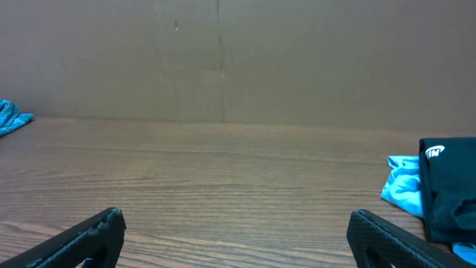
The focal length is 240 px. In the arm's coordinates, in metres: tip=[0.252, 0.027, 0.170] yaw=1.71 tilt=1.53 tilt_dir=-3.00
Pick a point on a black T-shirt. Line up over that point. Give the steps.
Black T-shirt: pixel (450, 187)
Spot straight below the gripper: below the image
Offset right in the image ≈ 0.260 m
Offset up in the image ≈ 0.168 m
Image right, in the arm's axes = (cos(yaw), sin(yaw)) = (cos(1.71), sin(1.71)) = (-0.139, 0.990)
Image up, in the arm's axes = (-sin(yaw), cos(yaw)) = (-0.990, -0.139)
Move = offset right × image right + offset up × image up = 0.260 × (-0.139, 0.990) + 0.168 × (-0.990, -0.139) = (-0.202, 0.234) m
Goal = tip + move = (0.252, 0.027) + (-0.202, 0.234) = (0.050, 0.261) m
Distance to move = √((-0.202)² + 0.234²) = 0.309 m
Lined up before moving (within 0.02 m)? 0.309 ≥ 0.02, so no
